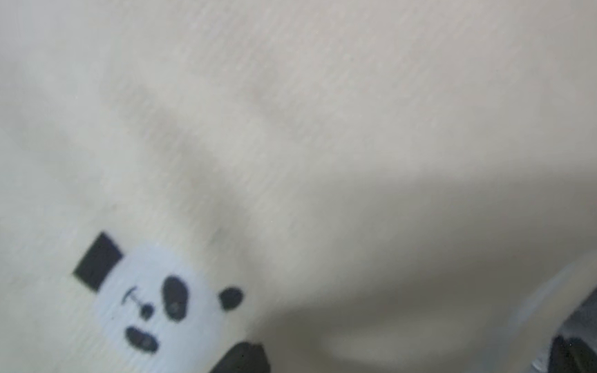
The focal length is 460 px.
* **distance from the surface at (359, 135) to the surface at (84, 168):** 5.3 centimetres
* **the surface at (276, 121) depth value:** 8.5 centimetres
* **the surface at (102, 142) distance to camera:** 9.8 centimetres
* **range to the surface at (359, 135):** 8.1 centimetres
* **the surface at (267, 257) depth:** 9.7 centimetres
* **measured distance the surface at (218, 76) to the surface at (297, 52):** 1.5 centimetres
